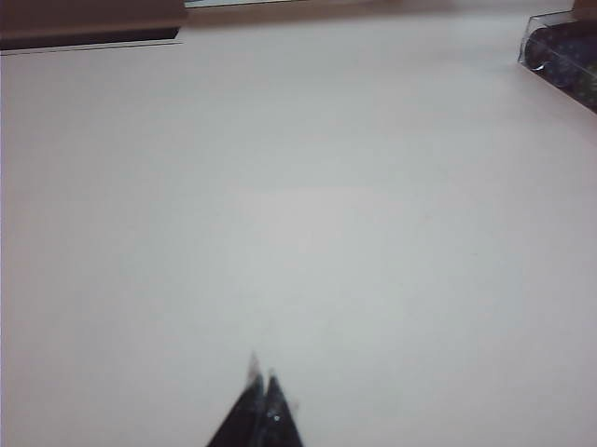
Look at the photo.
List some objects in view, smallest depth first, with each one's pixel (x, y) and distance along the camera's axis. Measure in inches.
1. clear plastic container: [561, 47]; 16.1 in
2. brown box: [23, 23]; 25.1 in

